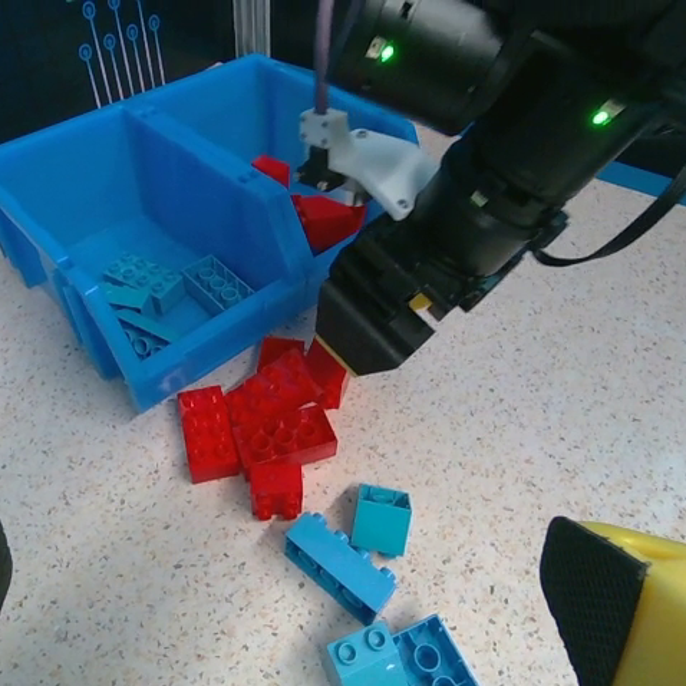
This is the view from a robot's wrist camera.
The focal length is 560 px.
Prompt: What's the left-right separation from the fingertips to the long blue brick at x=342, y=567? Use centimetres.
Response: Right by 3.7cm.

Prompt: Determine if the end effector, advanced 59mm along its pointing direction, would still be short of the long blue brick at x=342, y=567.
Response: Yes.

